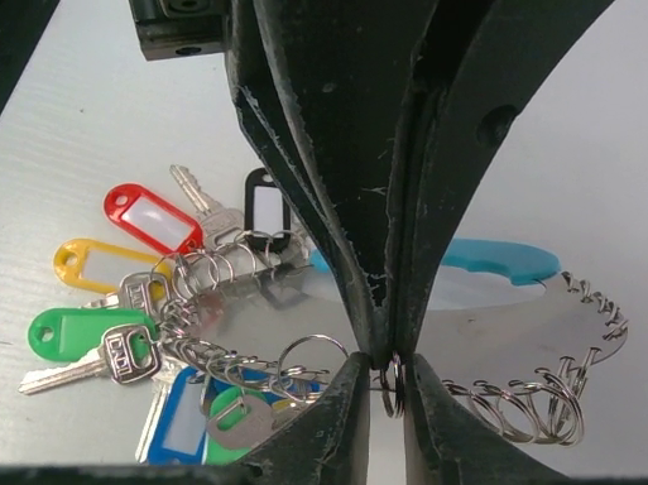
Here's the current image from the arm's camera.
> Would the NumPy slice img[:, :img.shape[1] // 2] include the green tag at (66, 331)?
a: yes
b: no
a
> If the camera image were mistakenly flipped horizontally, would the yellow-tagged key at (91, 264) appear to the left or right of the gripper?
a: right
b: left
a
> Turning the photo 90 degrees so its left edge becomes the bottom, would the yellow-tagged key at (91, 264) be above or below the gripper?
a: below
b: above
a
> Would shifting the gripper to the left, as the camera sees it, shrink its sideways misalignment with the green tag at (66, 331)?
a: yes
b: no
a
